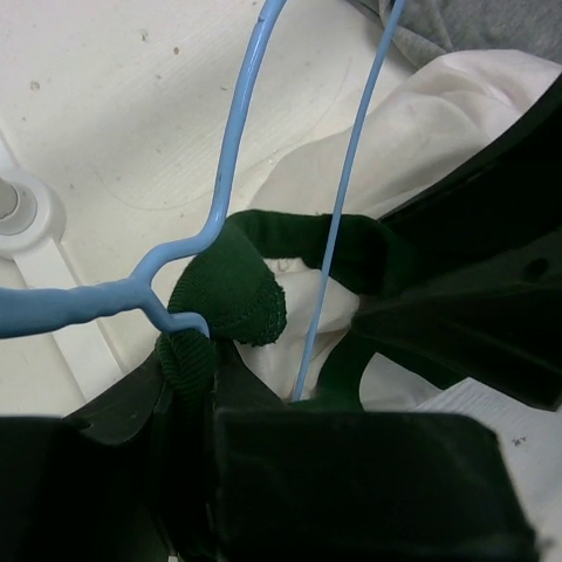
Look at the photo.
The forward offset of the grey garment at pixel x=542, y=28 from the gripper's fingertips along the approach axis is 26 centimeters.
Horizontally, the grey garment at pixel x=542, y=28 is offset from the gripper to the right.
